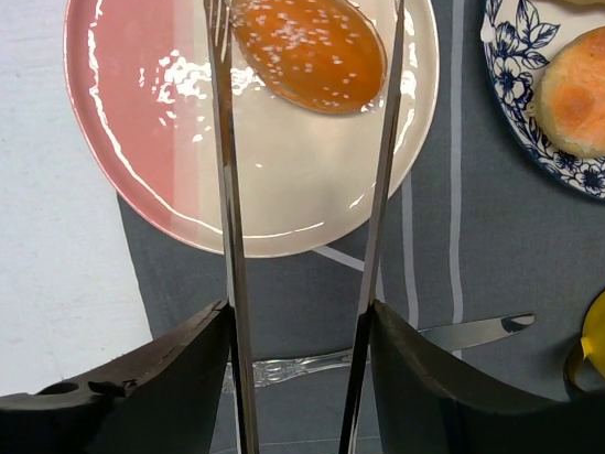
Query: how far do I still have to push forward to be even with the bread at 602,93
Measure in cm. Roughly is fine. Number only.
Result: 12
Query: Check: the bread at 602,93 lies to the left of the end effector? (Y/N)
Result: N
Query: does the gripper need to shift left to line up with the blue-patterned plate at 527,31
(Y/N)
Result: N
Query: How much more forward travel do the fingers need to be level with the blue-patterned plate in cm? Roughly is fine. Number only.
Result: 17
